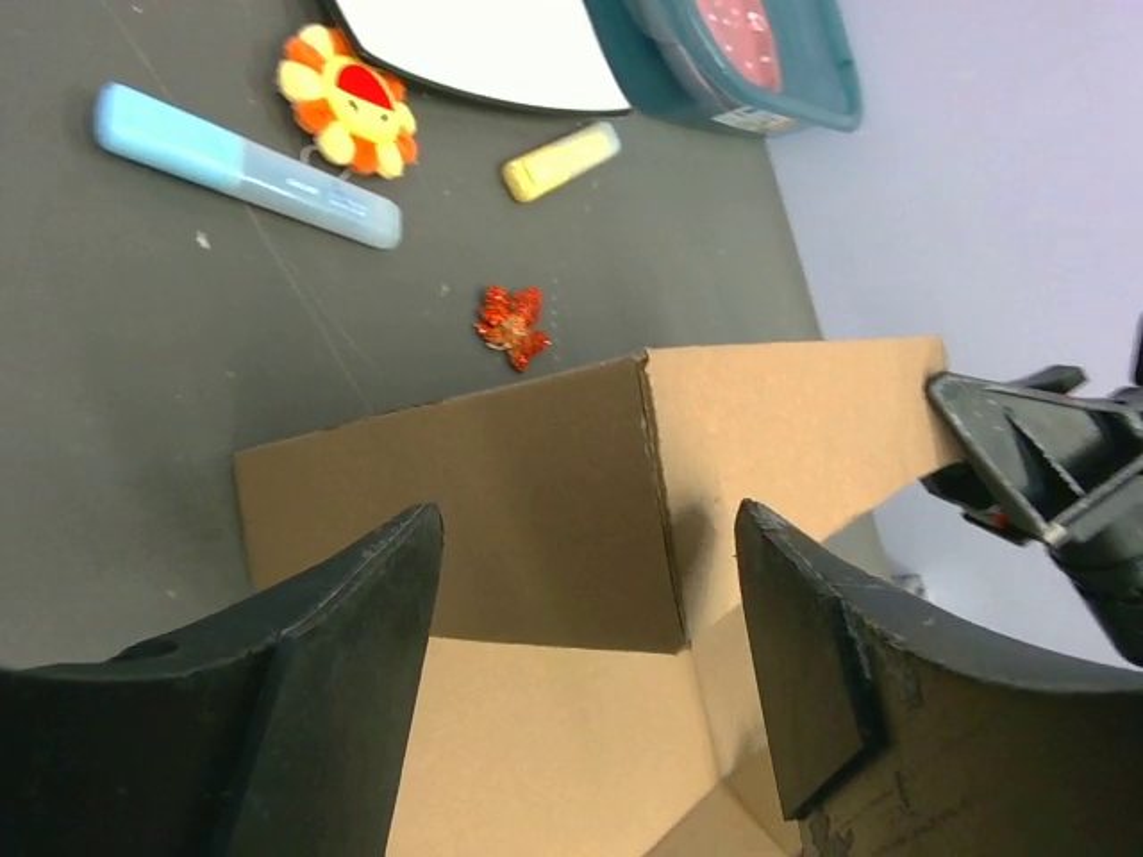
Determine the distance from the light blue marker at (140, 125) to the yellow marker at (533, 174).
0.202m.

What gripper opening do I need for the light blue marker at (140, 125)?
0.022m.

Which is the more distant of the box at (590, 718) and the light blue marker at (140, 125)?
The box.

